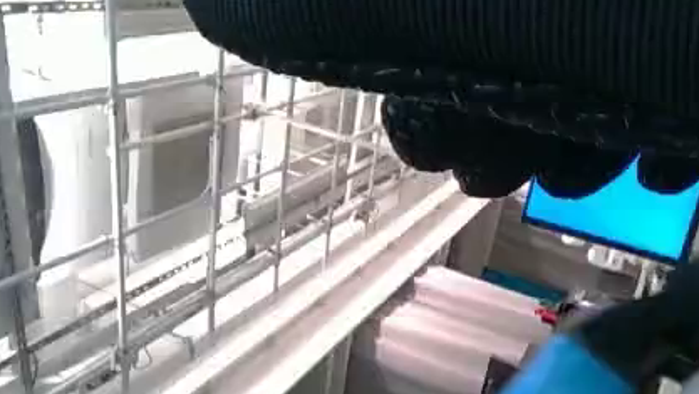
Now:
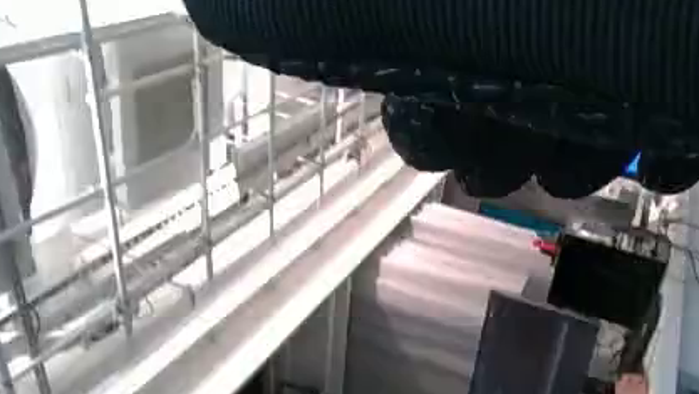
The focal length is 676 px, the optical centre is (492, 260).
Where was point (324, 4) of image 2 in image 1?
on the gripper
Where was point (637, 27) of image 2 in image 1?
on the gripper
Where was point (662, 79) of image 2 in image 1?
on the gripper
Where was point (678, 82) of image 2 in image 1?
on the gripper
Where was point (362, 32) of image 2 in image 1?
on the gripper
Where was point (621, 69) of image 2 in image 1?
on the gripper
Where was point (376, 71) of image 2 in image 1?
on the gripper
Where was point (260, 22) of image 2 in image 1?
on the gripper
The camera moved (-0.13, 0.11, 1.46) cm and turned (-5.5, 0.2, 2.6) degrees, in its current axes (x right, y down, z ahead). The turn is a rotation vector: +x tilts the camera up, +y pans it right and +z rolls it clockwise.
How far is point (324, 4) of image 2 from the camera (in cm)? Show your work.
In image 1: it moves with the camera, so can't triangulate
Estimated depth ≈ 7.1 cm
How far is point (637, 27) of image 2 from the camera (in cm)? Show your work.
In image 1: it moves with the camera, so can't triangulate
Estimated depth ≈ 6.0 cm
